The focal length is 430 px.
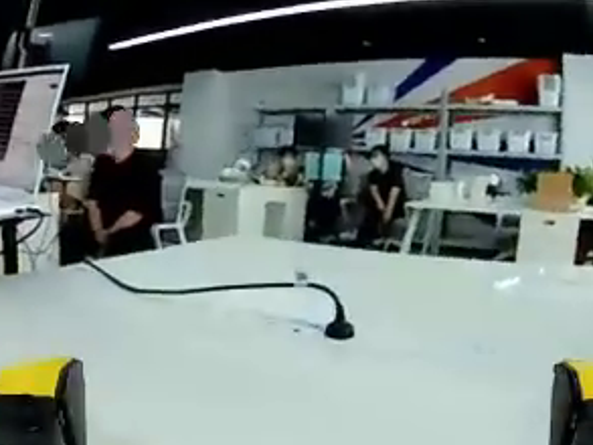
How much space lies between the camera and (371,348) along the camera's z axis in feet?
1.555

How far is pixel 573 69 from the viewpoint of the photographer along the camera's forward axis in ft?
12.981

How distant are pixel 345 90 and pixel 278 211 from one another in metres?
2.175

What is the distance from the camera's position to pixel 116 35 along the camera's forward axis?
4691 mm

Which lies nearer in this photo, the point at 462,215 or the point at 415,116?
the point at 462,215

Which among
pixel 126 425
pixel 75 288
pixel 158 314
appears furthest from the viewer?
pixel 75 288

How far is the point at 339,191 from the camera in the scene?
4.456 m

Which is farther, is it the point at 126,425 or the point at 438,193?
the point at 438,193

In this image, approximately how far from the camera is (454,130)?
4.719 m

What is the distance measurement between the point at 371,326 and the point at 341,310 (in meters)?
0.064

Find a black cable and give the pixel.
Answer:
[215, 286]

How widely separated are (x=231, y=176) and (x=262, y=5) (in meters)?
1.915

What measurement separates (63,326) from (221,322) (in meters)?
0.204

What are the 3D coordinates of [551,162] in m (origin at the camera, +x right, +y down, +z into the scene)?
(2.850, -0.610, 4.152)

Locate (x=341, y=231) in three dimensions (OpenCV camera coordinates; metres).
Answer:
(0.450, 0.095, 4.342)

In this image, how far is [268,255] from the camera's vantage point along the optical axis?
97.7 cm

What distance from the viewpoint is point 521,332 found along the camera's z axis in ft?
1.621

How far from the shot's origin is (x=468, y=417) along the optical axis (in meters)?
0.316
